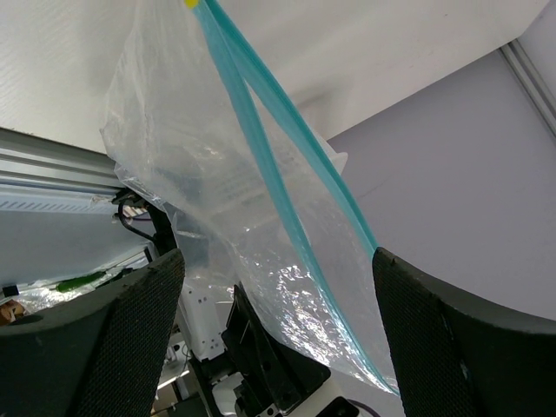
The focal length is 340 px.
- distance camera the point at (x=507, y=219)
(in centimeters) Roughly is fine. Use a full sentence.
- The distance between the lens and the point at (x=507, y=219) is 76 cm.
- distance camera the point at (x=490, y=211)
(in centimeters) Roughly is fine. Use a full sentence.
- The distance between the lens and the point at (x=490, y=211) is 77 cm.
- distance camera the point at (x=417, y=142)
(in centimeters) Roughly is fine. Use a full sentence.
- The distance between the lens and the point at (x=417, y=142) is 82 cm.
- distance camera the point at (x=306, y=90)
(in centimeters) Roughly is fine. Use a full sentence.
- The distance between the lens and the point at (x=306, y=90) is 50 cm.
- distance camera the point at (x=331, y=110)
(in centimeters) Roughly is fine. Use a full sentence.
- The distance between the lens and the point at (x=331, y=110) is 63 cm.
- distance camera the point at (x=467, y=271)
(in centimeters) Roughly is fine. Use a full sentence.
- The distance between the lens and the point at (x=467, y=271) is 78 cm.
